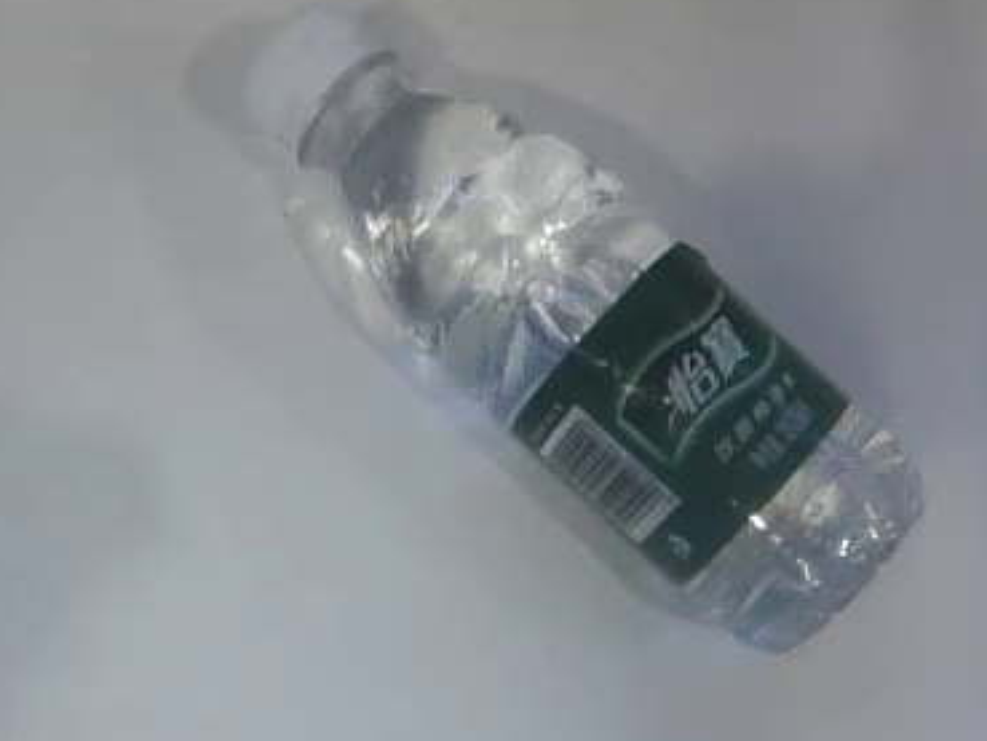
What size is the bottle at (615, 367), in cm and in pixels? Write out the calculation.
Actual size: about 18.0 cm
Opposite edges: (261, 60), (865, 584)
Size in the image = sqrt((865 - 261)^2 + (584 - 60)^2) = 800 px
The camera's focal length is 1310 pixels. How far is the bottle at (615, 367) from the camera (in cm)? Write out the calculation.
Depth = focal length * actual size / size in the image = 1310 * 18.0 / 800 = 29.5 cm
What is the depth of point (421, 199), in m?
0.295
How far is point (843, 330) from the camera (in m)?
0.345
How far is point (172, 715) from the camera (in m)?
0.319
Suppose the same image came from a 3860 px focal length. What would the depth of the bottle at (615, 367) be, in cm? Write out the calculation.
Depth = focal length * actual size / size in the image = 3860 * 18.0 / 800 = 86.8 cm
